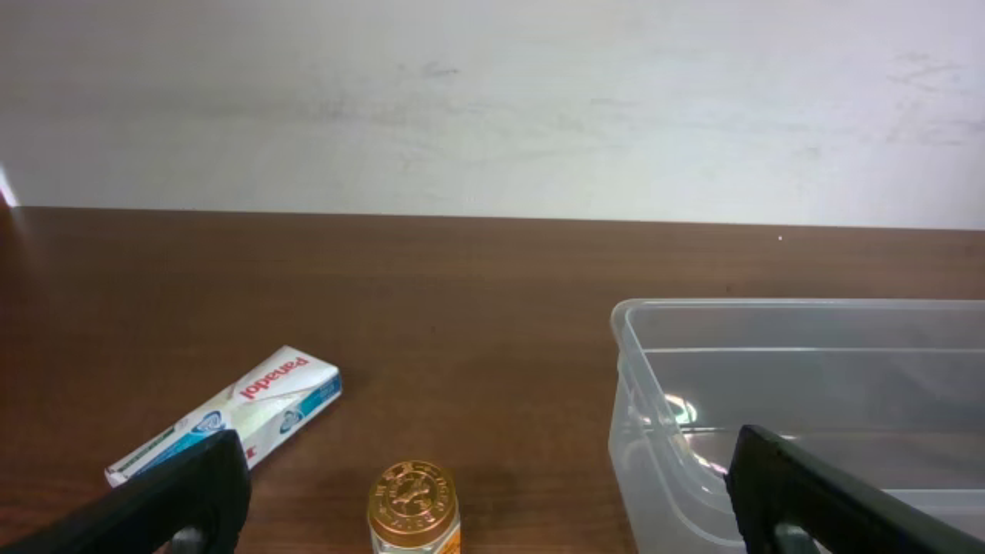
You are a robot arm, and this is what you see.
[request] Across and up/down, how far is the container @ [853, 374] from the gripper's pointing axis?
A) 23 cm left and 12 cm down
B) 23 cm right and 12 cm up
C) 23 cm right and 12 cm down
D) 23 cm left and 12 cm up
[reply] C
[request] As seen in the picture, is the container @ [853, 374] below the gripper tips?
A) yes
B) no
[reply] B
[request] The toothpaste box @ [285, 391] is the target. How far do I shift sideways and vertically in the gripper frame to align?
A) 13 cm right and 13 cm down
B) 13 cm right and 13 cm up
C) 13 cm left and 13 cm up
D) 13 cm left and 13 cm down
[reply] D
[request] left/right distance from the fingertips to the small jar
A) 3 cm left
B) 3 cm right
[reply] A
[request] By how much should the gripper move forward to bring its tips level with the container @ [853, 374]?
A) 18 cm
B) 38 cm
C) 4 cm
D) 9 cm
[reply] A
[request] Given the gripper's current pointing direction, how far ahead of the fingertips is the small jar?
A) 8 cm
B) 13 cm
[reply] A
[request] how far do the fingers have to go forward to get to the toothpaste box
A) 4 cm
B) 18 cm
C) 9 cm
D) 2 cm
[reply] B
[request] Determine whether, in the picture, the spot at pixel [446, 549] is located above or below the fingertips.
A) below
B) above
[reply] A
